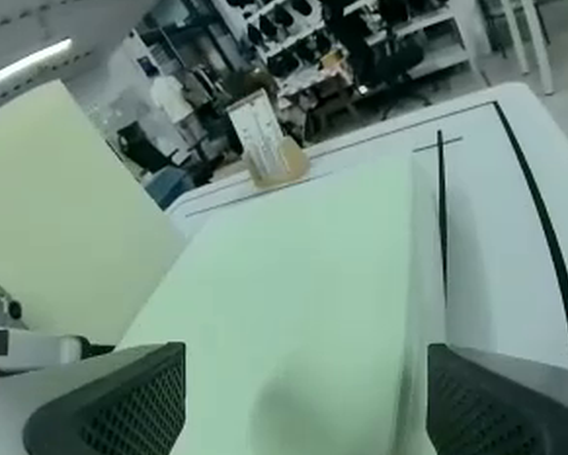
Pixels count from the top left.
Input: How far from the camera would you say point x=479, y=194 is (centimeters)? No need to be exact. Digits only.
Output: 22
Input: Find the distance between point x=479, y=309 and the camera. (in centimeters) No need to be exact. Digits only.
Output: 16
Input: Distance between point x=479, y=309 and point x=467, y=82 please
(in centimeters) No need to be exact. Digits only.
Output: 272
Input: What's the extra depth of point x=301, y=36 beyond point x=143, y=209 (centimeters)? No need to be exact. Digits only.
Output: 216
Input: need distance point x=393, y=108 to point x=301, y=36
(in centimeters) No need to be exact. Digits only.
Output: 117
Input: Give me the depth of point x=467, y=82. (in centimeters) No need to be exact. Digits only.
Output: 208
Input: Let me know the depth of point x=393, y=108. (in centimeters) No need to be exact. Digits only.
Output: 247
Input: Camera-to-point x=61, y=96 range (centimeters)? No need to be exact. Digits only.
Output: 33
